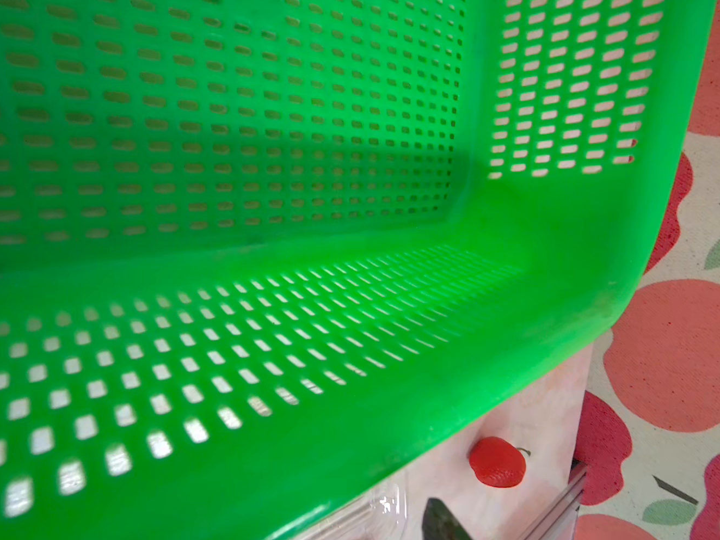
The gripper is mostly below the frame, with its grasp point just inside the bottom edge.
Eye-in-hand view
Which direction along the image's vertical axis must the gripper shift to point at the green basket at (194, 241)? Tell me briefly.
Up from the camera's view.
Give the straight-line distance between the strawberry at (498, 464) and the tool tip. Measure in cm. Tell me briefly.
Something like 27.5 centimeters.
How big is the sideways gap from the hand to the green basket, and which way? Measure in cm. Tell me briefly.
I'd say 4.3 centimeters to the left.
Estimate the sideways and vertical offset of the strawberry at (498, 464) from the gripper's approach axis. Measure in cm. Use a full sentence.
It's 16.1 centimeters to the right and 15.7 centimeters down in the gripper's frame.
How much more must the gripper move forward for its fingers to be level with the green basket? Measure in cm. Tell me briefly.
About 7.3 centimeters, forward only.
